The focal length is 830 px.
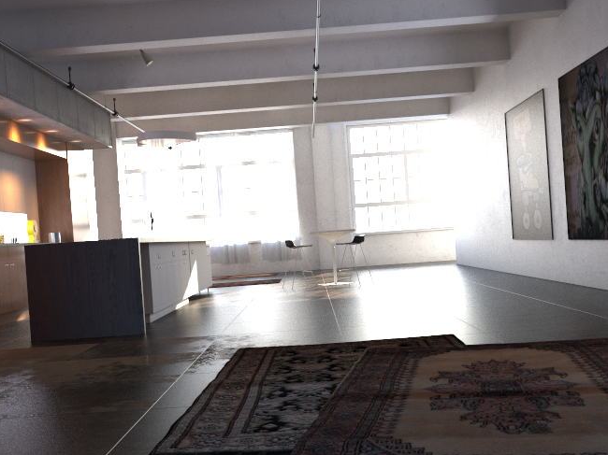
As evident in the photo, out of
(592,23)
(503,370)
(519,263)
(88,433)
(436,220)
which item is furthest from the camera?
(436,220)

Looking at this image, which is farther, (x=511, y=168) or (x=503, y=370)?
(x=511, y=168)

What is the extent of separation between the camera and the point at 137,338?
25.5ft

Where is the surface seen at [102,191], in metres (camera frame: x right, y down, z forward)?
(-4.66, -0.84, 19.08)

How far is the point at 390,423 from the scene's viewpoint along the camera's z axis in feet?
11.5

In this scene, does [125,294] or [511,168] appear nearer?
[125,294]

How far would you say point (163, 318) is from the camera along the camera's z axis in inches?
389

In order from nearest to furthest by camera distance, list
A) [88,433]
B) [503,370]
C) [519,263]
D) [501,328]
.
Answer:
1. [88,433]
2. [503,370]
3. [501,328]
4. [519,263]

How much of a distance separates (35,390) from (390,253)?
56.9ft

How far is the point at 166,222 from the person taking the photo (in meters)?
21.8

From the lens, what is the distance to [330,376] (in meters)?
4.82

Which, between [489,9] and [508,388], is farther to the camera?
[489,9]

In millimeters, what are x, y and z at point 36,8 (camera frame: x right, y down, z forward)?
(-3387, -2761, 10469)

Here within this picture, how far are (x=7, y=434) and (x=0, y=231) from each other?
9.33m

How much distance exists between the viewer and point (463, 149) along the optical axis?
17776mm

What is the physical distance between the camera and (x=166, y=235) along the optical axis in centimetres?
2171

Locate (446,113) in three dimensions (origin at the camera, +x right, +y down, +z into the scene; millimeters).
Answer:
(3264, -2611, 19143)

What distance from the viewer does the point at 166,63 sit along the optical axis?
13.5 m

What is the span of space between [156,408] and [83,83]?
10143mm

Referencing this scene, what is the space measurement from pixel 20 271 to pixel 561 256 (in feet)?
24.0

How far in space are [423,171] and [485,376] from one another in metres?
18.0

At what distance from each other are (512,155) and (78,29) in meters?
7.12

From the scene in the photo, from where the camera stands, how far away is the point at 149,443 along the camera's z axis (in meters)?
3.52
